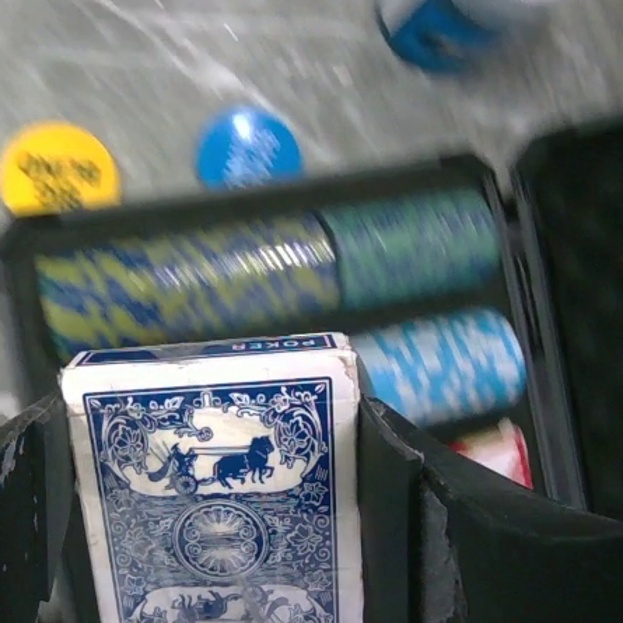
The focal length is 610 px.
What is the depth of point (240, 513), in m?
0.14
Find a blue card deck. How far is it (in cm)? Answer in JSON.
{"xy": [213, 548], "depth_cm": 13.9}
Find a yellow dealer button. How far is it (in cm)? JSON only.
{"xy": [58, 168], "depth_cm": 26.3}
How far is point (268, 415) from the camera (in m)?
0.13
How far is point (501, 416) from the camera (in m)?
0.25
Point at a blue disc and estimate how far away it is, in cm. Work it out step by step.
Position in the image: (245, 146)
Endpoints: (195, 152), (296, 138)
Size in pixels = √((296 - 195)² + (152 - 138)²) = 102 px
True size ≈ 4.9 cm
Distance = focal length · true size / size in pixels = 610 · 4.9 / 102 = 29.3 cm
